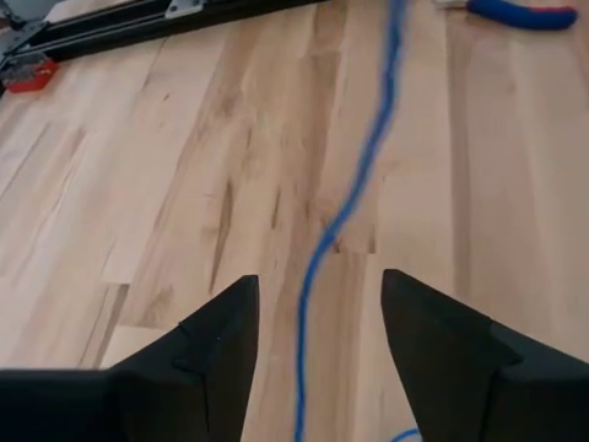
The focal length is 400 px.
Operator: Distance of point 346,93 from camera < 70 cm? Answer yes or no.
Robot: Yes.
Operator: Distance of point 394,187 from camera < 57 cm? Answer yes or no.
Robot: Yes.
Operator: Distance of point 515,50 from camera < 55 cm? Answer yes or no.
Robot: Yes.
Operator: Distance of point 408,43 from camera < 46 cm? Answer yes or no.
Robot: Yes.
Operator: Distance of point 354,312 from camera < 9.4 cm? Answer yes or no.
Robot: No.
Operator: Distance of point 569,370 from camera < 4 cm? Answer yes or no.
Robot: No.
